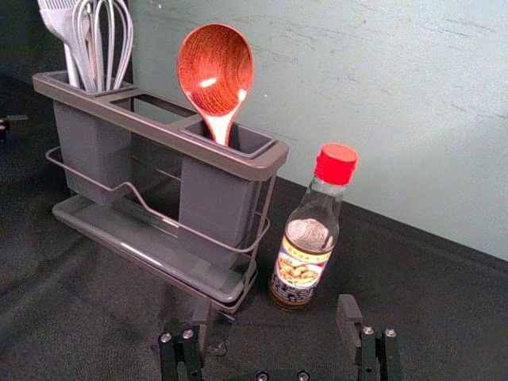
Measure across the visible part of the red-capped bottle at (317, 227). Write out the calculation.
Real span ≈ 4.4 cm
Edges: (288, 219), (338, 233)
Span in pixels = √((338 - 288)² + (233 - 219)²) = 52 px
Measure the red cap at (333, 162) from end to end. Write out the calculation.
Real span ≈ 2.9 cm
Edges: (316, 158), (354, 169)
Span in pixels = √((354 - 316)² + (169 - 158)²) = 40 px
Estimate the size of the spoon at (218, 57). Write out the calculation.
Real span ≈ 6.8 cm
Edges: (197, 111), (231, 27)
Span in pixels = √((231 - 197)² + (111 - 27)²) = 91 px
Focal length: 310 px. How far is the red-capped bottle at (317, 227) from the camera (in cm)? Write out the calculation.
Depth = focal length × real span / span in pixels = 310 × 4.4 / 52 = 26.2 cm
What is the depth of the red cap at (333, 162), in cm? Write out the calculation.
Depth = focal length × real span / span in pixels = 310 × 2.9 / 40 = 22.5 cm
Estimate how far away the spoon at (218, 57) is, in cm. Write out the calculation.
Depth = focal length × real span / span in pixels = 310 × 6.8 / 91 = 23.2 cm
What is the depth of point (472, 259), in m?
0.440
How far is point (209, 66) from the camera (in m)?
0.251
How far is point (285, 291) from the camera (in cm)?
30.1
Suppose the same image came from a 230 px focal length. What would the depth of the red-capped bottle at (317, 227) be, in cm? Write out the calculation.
Depth = focal length × real span / span in pixels = 230 × 4.4 / 52 = 19.5 cm
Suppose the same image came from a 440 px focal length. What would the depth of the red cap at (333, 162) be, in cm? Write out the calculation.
Depth = focal length × real span / span in pixels = 440 × 2.9 / 40 = 31.9 cm
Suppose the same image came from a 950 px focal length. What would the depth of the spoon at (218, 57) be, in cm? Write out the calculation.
Depth = focal length × real span / span in pixels = 950 × 6.8 / 91 = 71.0 cm
